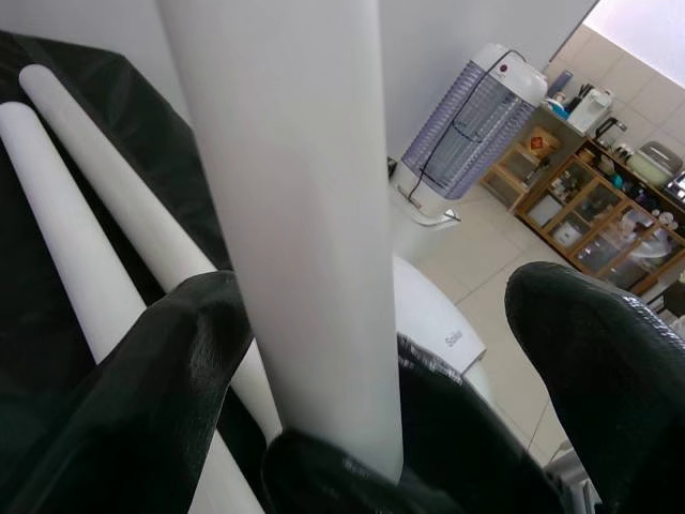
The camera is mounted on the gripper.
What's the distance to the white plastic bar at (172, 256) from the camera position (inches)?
10.0
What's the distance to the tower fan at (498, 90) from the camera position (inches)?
35.5
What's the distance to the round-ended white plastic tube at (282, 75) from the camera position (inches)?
2.2
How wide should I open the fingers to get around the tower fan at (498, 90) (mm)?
182
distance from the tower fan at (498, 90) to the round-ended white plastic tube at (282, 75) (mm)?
962
